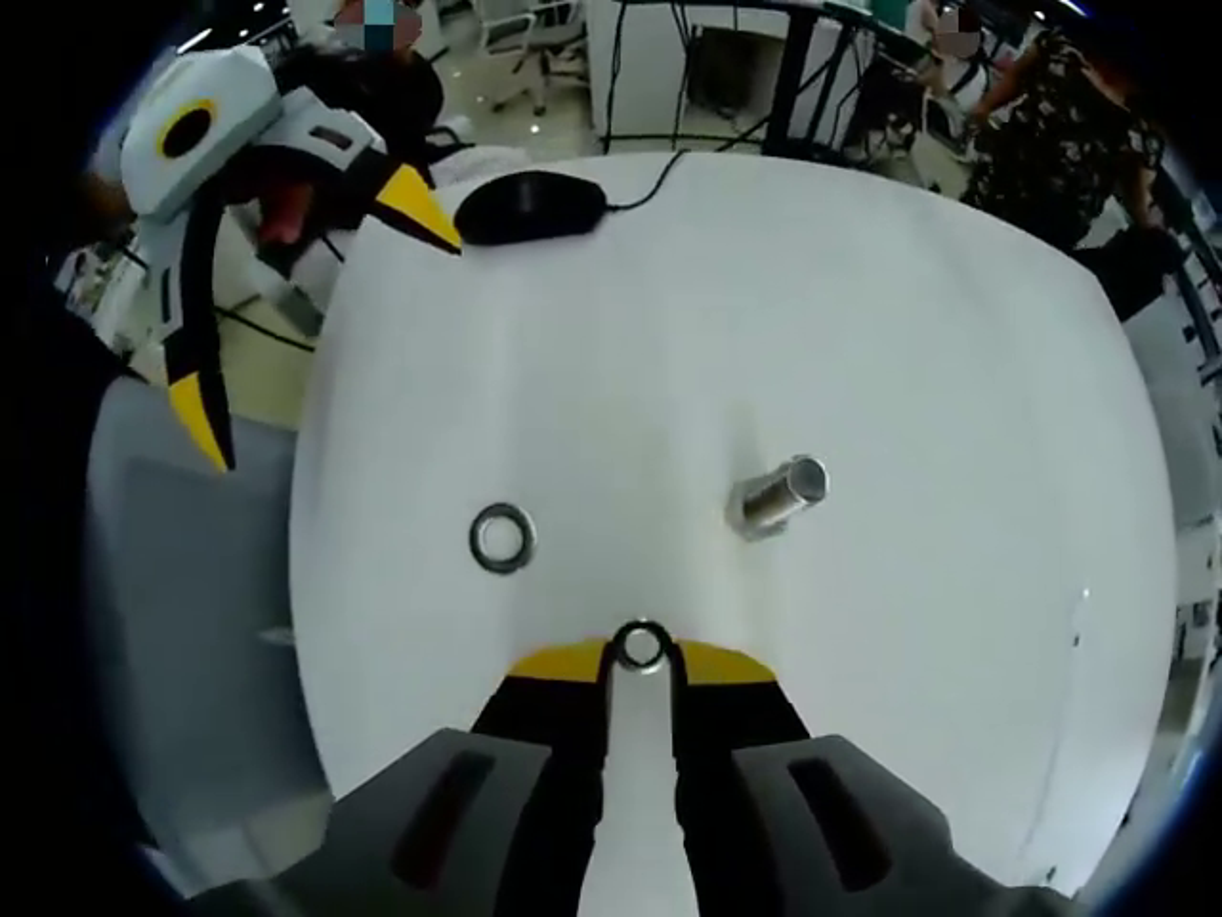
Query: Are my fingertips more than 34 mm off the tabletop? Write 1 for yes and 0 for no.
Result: 1
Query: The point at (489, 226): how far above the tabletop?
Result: 17 mm
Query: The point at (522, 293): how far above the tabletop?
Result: 0 mm
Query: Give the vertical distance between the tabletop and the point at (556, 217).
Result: 16 mm
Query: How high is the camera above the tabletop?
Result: 195 mm
